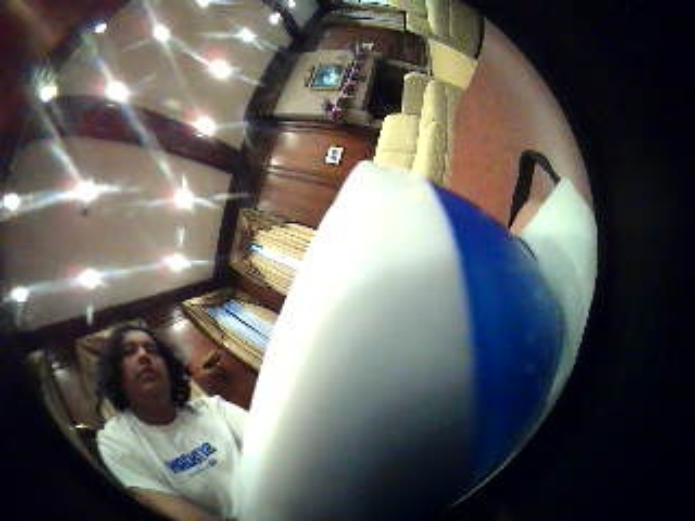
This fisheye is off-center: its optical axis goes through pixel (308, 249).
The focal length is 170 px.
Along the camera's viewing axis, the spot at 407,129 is 1.18 m out.
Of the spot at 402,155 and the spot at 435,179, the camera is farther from the spot at 402,155.
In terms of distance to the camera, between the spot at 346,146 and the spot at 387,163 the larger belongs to the spot at 346,146.
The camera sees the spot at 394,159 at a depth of 1.28 m.
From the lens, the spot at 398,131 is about 1.23 m away.
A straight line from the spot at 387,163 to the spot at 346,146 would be 1.82 m long.
